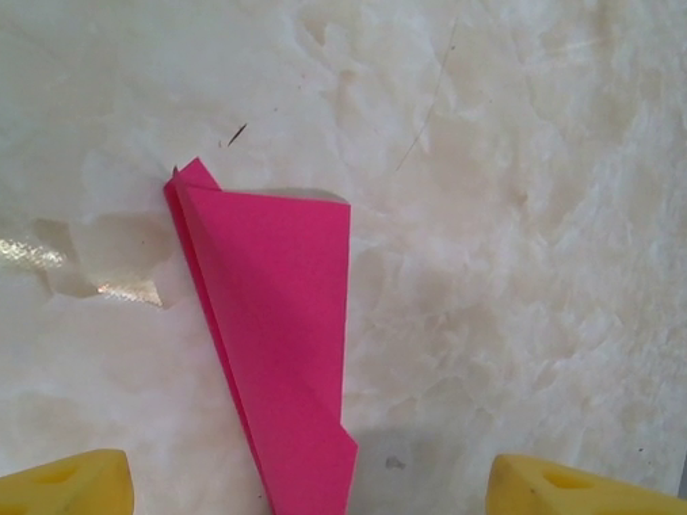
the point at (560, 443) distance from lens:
35 cm
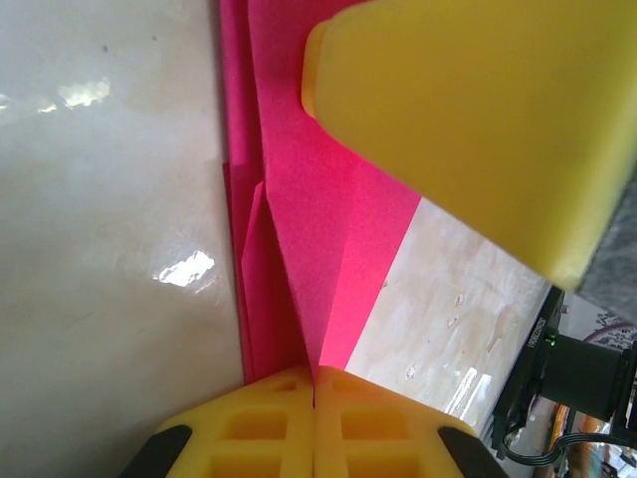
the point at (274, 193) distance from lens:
7 cm
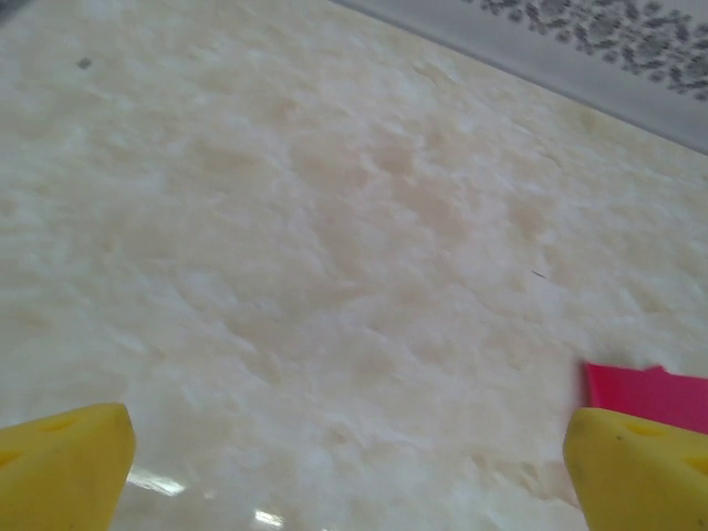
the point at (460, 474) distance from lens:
28 cm
